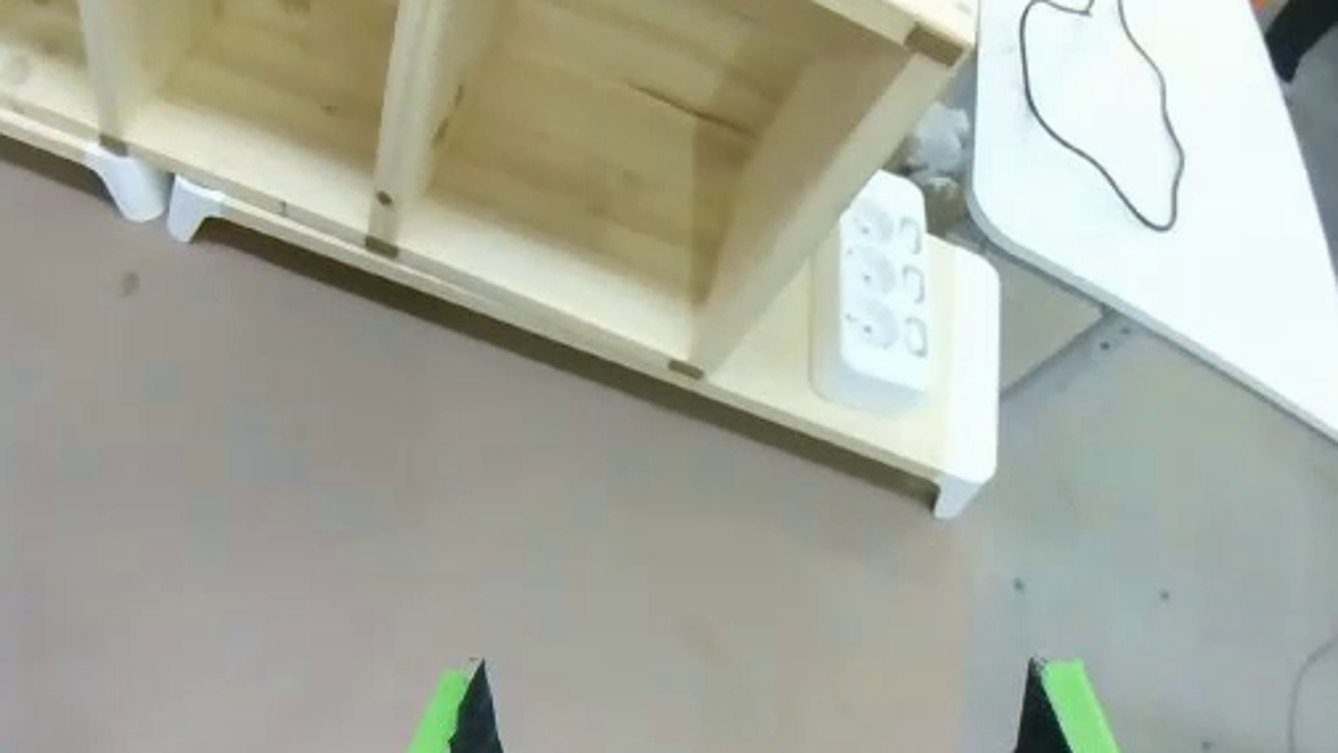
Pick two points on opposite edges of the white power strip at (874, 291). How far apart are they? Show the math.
Actual size ~ 7.7 cm
Edge pixels: (814, 291), (928, 291)
Size in the image = 928 - 814 = 114 px
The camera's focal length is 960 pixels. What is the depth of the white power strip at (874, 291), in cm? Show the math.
Depth = focal length * actual size / size in the image = 960 * 7.7 / 114 = 64.8 cm
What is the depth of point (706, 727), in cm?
53.5
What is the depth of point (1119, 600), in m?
1.917
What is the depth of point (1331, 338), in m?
1.048
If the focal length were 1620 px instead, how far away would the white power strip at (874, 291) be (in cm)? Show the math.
Depth = focal length * actual size / size in the image = 1620 * 7.7 / 114 = 109.4 cm
